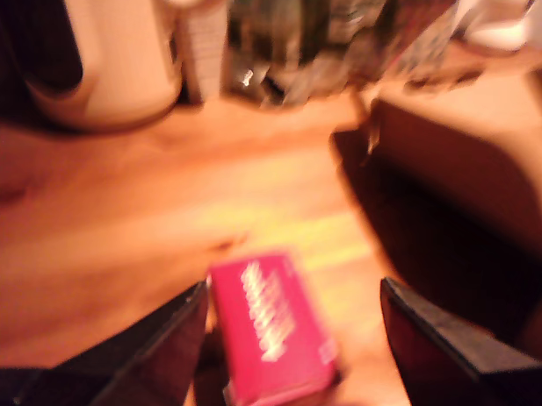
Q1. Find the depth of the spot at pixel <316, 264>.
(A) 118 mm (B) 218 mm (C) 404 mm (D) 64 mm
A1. B

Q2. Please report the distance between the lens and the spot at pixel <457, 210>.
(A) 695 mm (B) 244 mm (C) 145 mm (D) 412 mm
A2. B

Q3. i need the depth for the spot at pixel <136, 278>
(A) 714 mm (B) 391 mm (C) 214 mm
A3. C

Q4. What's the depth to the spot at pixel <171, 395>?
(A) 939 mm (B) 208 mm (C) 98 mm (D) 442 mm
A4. C

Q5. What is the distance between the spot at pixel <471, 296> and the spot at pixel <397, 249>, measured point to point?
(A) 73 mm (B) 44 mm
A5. B

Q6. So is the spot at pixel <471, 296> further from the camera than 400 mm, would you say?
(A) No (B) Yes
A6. A

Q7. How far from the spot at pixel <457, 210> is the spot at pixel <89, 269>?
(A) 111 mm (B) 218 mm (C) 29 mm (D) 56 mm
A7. B

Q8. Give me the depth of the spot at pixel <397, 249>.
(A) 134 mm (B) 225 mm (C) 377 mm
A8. B

